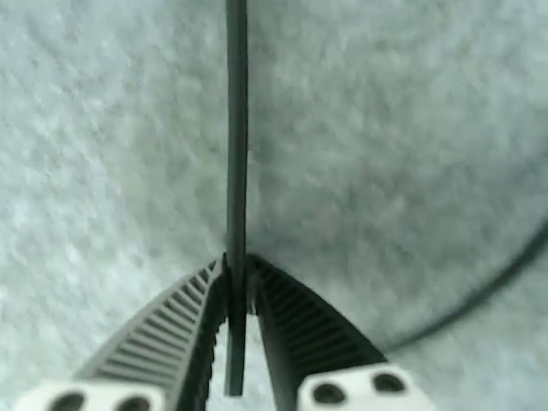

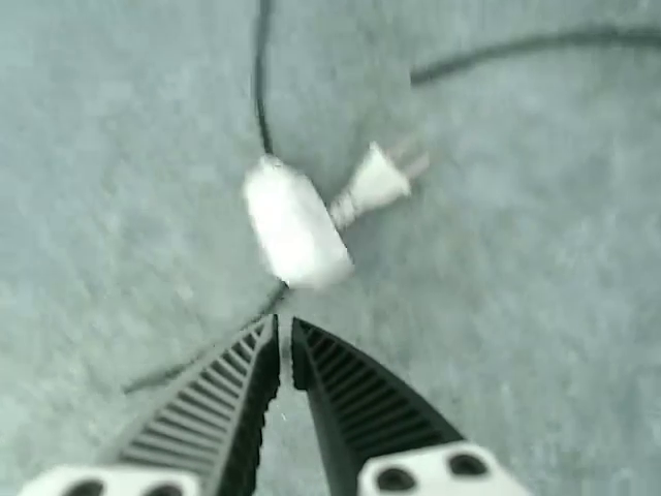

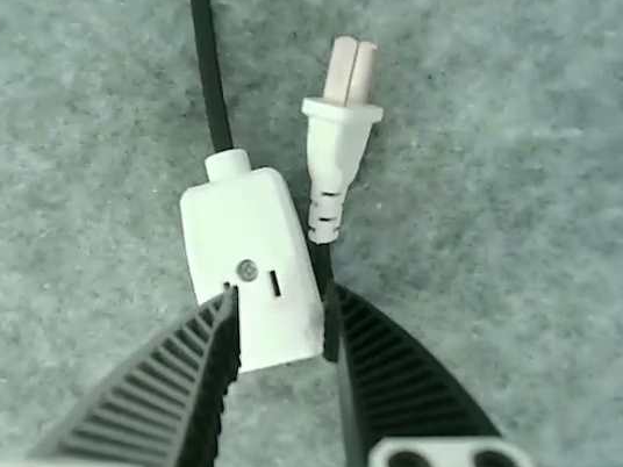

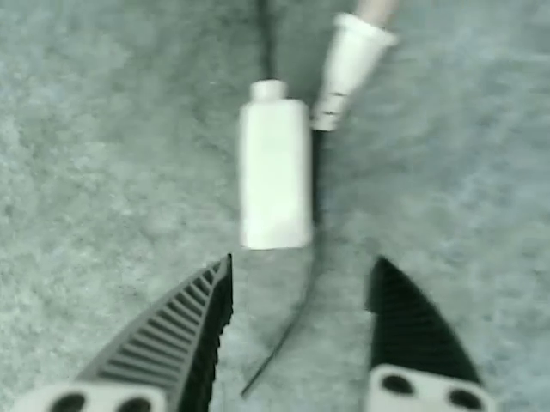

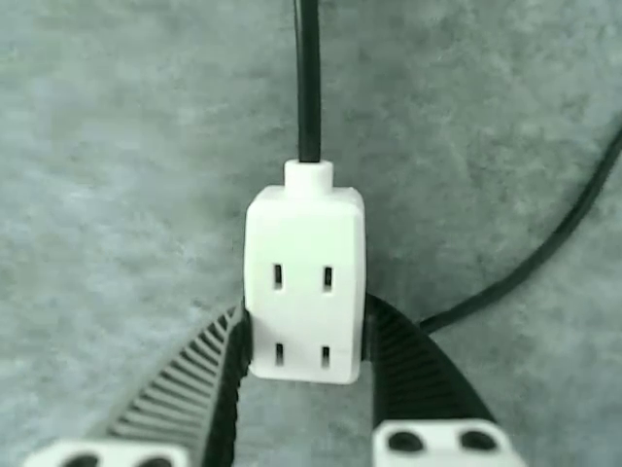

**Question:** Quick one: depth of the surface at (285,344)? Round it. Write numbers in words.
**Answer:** Four inches

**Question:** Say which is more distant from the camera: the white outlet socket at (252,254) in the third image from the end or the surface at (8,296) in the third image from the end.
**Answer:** The surface at (8,296) in the third image from the end

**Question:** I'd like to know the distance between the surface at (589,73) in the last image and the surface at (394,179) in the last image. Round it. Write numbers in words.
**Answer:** Two inches

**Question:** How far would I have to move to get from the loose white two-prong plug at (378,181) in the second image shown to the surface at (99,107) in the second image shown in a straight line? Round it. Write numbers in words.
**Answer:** Six inches

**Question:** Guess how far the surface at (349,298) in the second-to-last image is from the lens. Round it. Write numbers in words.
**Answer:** Seven inches

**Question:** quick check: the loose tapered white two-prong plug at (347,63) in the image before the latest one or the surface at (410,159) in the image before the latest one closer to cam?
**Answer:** The loose tapered white two-prong plug at (347,63) in the image before the latest one

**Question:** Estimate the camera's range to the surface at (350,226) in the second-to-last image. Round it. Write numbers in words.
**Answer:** Six inches

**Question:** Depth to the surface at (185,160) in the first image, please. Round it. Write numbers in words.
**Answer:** Five inches

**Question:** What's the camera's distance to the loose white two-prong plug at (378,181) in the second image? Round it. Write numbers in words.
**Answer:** Eight inches

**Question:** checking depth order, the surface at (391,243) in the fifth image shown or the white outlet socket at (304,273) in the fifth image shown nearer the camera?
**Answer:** The white outlet socket at (304,273) in the fifth image shown

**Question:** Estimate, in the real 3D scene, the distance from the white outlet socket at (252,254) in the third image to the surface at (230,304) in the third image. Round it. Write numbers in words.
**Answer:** One inch

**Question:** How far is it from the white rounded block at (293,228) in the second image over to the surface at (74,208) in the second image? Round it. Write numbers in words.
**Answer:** Five inches

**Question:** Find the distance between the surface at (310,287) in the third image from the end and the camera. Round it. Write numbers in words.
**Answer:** Five inches

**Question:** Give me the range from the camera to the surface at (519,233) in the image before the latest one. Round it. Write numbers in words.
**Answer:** Six inches

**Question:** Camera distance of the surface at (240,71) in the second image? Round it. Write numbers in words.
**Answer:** Ten inches

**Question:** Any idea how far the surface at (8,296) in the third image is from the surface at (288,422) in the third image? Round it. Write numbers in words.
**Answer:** Four inches

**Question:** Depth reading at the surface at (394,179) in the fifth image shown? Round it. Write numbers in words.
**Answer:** Five inches

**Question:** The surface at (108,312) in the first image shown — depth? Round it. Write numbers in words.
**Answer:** Five inches

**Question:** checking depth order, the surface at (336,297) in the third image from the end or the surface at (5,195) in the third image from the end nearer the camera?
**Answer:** The surface at (336,297) in the third image from the end

